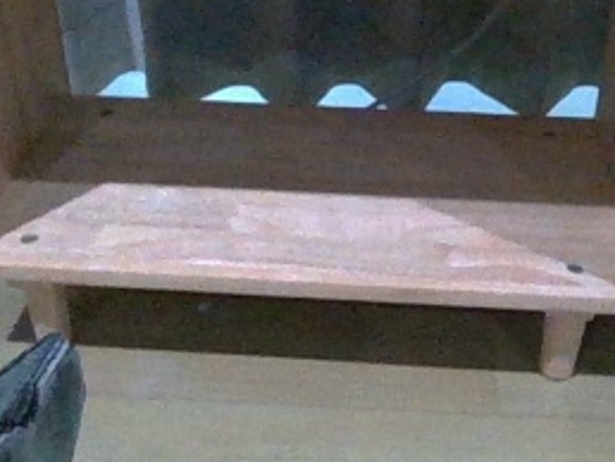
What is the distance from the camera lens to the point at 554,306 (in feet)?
2.394

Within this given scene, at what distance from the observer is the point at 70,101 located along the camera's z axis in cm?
99.2

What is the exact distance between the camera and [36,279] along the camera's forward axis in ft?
2.524

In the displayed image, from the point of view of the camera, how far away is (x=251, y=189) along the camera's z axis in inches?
33.81

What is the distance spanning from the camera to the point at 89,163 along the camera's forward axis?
897 mm

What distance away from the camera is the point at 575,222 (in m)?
0.804

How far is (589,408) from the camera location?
797mm

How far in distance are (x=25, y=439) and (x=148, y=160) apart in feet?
2.697

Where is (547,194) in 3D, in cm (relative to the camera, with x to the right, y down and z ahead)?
(21.5, -3.4, 84.0)

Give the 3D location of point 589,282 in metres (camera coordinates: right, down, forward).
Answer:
(0.222, 0.040, 0.736)

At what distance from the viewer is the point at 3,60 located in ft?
2.689

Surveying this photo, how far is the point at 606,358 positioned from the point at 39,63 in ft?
1.921

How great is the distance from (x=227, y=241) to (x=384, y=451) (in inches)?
8.33

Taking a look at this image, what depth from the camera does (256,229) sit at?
0.805 metres

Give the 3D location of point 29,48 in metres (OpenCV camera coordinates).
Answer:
(-0.251, -0.166, 0.872)
